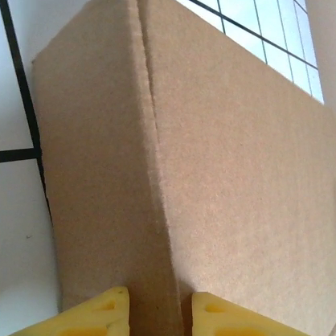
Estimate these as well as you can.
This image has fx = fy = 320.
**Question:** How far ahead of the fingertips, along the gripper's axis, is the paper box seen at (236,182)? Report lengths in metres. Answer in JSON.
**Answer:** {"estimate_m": 0.042}

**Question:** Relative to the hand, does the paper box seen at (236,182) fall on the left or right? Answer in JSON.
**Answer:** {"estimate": "right"}

